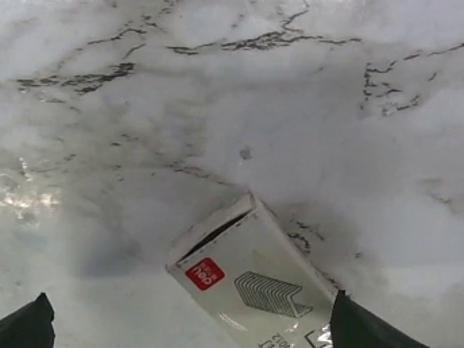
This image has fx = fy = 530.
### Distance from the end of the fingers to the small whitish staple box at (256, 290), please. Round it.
2 cm

